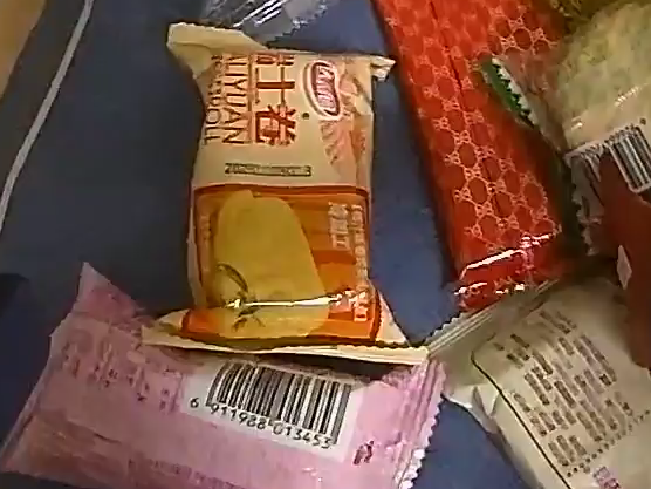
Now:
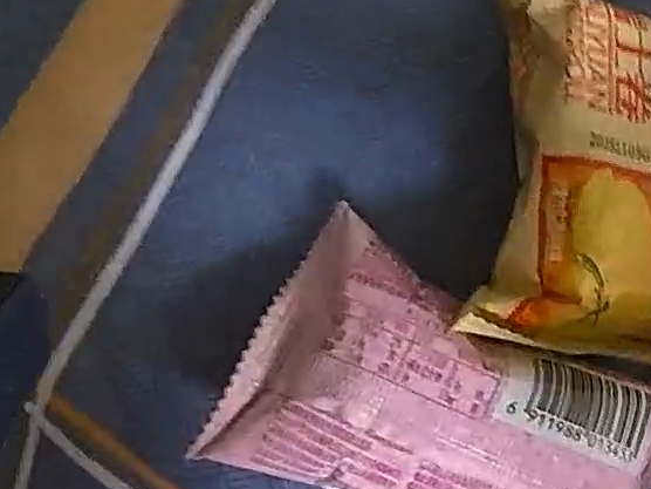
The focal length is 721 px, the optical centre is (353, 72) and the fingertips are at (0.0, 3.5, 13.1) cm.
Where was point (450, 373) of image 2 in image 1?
[139, 377]
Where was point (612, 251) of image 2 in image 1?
[257, 258]
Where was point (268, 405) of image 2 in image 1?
[25, 417]
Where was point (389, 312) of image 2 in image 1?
[96, 335]
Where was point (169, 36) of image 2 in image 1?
out of view
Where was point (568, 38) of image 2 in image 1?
[209, 91]
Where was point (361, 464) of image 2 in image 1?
[88, 458]
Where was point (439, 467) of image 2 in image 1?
[145, 456]
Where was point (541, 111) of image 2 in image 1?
[198, 155]
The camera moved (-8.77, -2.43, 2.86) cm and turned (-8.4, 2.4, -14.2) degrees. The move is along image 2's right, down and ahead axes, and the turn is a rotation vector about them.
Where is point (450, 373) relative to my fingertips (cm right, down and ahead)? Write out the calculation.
Same point in image 1: (139, 377)
Lens distortion: too large to triangulate
Depth by eye ≈ 12.9 cm
Right of the camera ≈ 1.9 cm
Down from the camera ≈ 5.8 cm
Offset = (right, down, depth) − fingertips = (1.9, 5.8, 12.9) − (0.0, 3.5, 13.1) = (1.9, 2.3, -0.2) cm
Between the fingers? no
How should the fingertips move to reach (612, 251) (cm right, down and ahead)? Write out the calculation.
Same point in image 1: (257, 258)
Lens distortion: significant, but it mostly cancels in the depth
Without the rotation = (257, 258) rotated by (8.4, -2.4, 14.2) degrees = (200, 118)
Shift in x = 200 − 612 = -412 px
Pixels from centre = 200 − 353 = -153 px
Depth = (focal length × move right − pixels from centre × move ahead) / shift = (721 × (-8.77) − (-153) × 2.86) / (-412) = (-6323.17 − (-437.58)) / (-412) = -5885.59 / (-412) = 14.3 cm
Right of the camera ≈ 5.5 cm
Down from the camera ≈ 3.8 cm
Offset = (right, down, depth) − fingertips = (5.5, 3.8, 14.3) − (0.0, 3.5, 13.1) = (5.5, 0.3, 1.2) cm
Between the fingers? no
